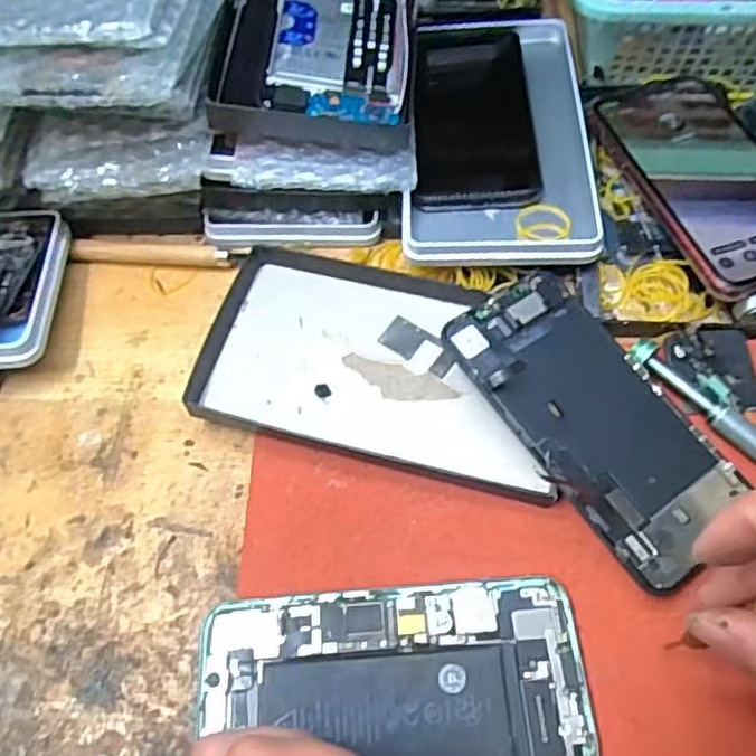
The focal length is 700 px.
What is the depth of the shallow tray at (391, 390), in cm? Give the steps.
Edges: (183, 394), (557, 487)
Real size ≈ 18.8 cm
Size in pixels = sqrt((557 - 183)^2 + (487 - 394)^2) = 385 px
Distance from the camera = focal length * real size / size in pixels = 700 * 18.8 / 385 = 34.2 cm
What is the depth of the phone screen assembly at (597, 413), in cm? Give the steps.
Edges: (466, 311), (695, 572)
Real size ≈ 15.4 cm
Size in pixels = sqrt((695 - 466)^2 + (572 - 311)^2) = 347 px
Distance from the camera = focal length * real size / size in pixels = 700 * 15.4 / 347 = 31.1 cm
